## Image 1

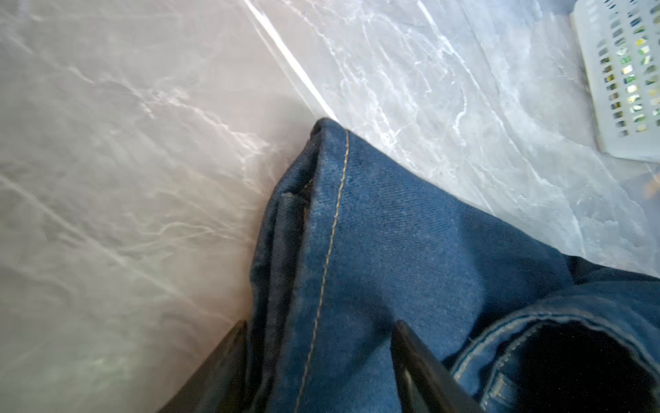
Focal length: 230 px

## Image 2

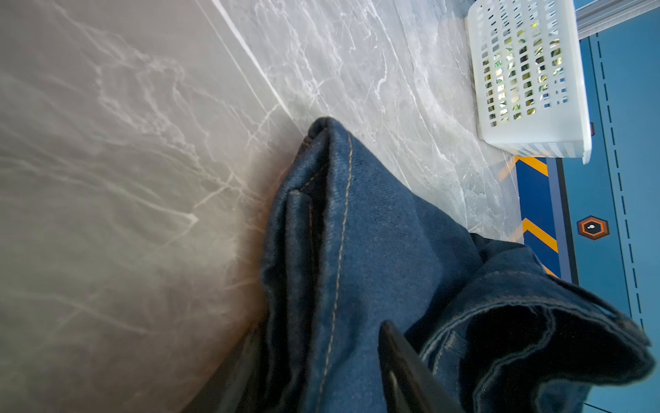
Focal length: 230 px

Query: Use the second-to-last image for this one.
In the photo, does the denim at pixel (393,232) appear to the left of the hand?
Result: no
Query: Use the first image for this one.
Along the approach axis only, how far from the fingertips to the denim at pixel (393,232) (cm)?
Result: In the gripper's forward direction, the gap from the tips to the denim at pixel (393,232) measures 2.9cm.
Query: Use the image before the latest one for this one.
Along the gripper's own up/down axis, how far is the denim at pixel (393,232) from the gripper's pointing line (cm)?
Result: Seen from the wrist camera, the denim at pixel (393,232) sits off the gripper axis vertically, at 2.7cm up.
